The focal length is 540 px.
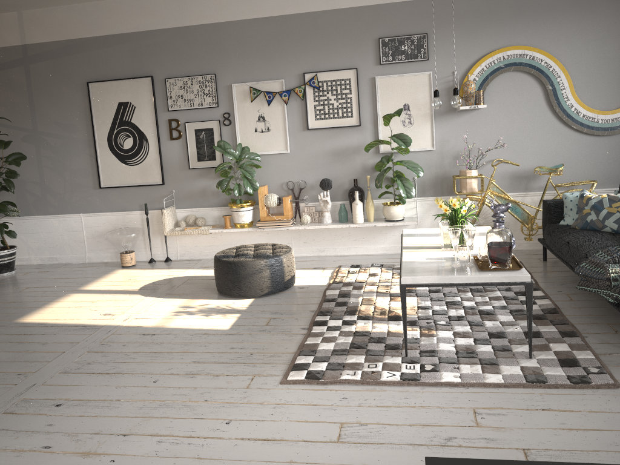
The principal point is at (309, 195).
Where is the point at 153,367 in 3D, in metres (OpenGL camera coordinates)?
(-0.97, -1.06, -3.32)

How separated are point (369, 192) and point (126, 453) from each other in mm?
3666

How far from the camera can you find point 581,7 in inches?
204

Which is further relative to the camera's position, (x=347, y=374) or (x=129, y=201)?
(x=129, y=201)

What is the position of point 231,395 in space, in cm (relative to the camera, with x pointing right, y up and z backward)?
(-42, -108, -288)

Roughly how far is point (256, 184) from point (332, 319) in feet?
7.23

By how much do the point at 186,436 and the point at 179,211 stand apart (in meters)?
3.89

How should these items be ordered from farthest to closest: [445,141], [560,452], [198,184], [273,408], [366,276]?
[198,184] > [445,141] > [366,276] > [273,408] > [560,452]

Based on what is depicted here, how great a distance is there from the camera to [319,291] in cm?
464

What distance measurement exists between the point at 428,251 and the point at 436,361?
83 centimetres

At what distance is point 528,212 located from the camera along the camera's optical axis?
534 centimetres

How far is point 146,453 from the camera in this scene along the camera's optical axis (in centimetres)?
242

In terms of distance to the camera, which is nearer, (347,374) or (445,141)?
(347,374)

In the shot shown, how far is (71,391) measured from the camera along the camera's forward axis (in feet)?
10.1

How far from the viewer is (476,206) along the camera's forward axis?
18.4 feet

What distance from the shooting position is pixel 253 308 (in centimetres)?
431

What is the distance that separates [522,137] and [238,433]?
13.8ft

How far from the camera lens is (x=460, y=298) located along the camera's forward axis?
163 inches

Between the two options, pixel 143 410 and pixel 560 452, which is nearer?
pixel 560 452

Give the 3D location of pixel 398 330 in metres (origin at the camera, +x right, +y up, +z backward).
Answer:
(0.59, -0.90, -3.56)

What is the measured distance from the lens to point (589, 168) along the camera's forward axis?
5.37 meters

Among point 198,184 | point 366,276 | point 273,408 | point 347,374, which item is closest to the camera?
point 273,408

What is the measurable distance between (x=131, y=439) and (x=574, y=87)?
496 centimetres
